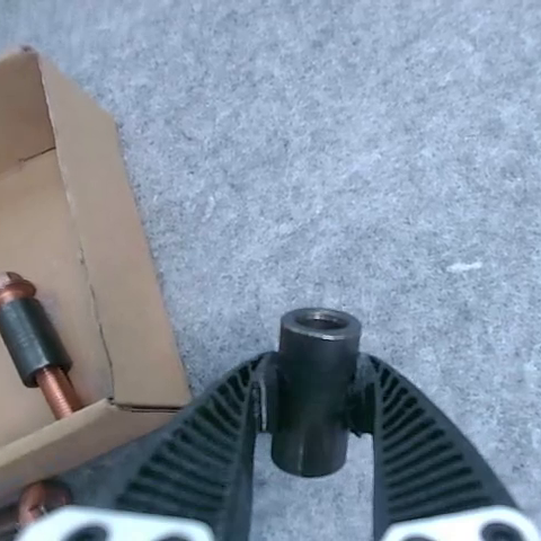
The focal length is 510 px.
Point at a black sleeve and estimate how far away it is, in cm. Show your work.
Pixel: (317, 395)
Endpoints: (296, 474), (318, 308)
Apparent size = √((318 - 296)² + (474 - 308)²) = 167 px
Actual size ≈ 4.1 cm
Distance = focal length × actual size / apparent size = 510 × 4.1 / 167 = 12.5 cm
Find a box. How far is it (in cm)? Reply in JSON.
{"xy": [95, 249], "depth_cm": 17.6}
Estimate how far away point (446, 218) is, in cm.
19.9
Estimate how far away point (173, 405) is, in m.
0.183
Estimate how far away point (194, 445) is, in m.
0.093
